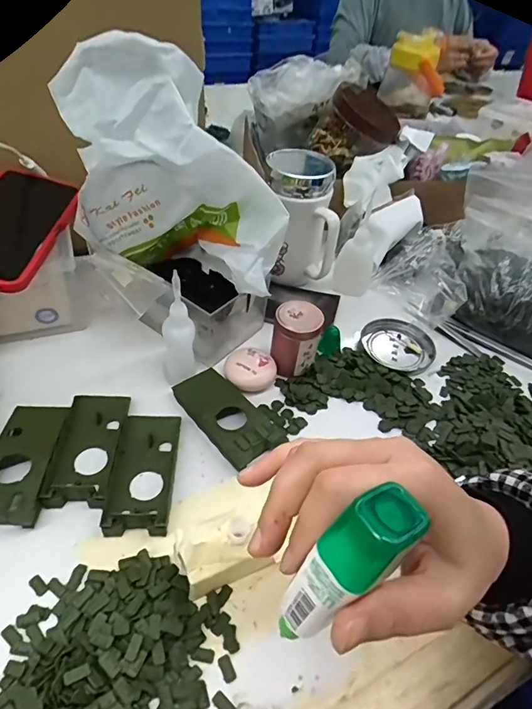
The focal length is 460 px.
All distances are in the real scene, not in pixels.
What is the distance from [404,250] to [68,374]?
41.5 cm

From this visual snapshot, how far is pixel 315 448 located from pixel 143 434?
8.77 inches

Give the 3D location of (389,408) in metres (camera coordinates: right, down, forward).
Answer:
(0.116, 0.051, 0.431)

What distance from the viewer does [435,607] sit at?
0.181 metres

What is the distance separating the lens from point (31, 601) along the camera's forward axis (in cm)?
29.6

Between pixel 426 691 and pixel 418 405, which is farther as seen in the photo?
pixel 418 405

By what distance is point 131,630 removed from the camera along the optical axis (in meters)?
0.278

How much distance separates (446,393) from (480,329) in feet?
0.344

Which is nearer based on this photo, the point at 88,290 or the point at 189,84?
the point at 189,84

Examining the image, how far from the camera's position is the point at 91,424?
0.387 metres

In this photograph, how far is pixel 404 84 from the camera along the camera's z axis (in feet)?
3.085

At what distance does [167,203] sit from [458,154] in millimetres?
460

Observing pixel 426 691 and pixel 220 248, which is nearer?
pixel 426 691

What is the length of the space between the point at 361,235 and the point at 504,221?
17.0cm

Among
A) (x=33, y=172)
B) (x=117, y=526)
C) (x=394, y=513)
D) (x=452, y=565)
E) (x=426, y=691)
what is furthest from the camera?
(x=33, y=172)

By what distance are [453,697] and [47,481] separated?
12.00 inches

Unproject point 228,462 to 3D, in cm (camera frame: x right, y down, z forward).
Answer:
(-3.1, 9.0, 37.7)

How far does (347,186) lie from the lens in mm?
606

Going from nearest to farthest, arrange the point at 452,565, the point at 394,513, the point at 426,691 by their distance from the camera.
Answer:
1. the point at 394,513
2. the point at 452,565
3. the point at 426,691

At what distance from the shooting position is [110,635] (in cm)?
27.6

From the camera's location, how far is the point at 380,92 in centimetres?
100.7

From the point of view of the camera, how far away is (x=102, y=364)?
442 mm

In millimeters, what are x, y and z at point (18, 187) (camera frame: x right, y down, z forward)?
(-254, -171, 469)
